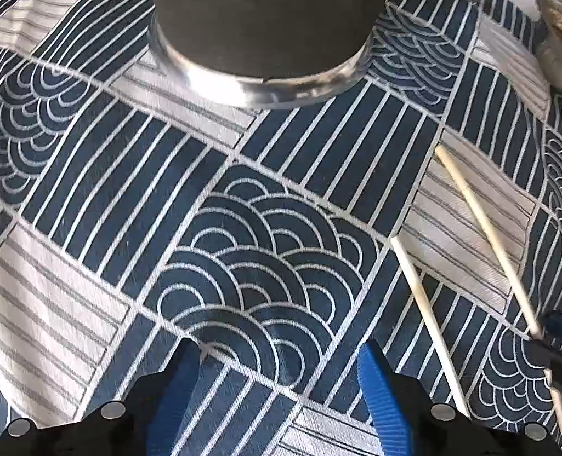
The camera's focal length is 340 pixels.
<question>Is it the case that the spot at pixel x=509, y=41 lies farther from the camera than the spot at pixel x=363, y=60? Return a boolean.</question>
<answer>true</answer>
<question>Measure the spot at pixel x=403, y=1 to the spot at pixel x=251, y=280, straight line.</question>
<answer>around 0.226 meters</answer>
<question>Give me the range from the camera to the spot at pixel x=88, y=373.</question>
<answer>around 0.129 meters</answer>
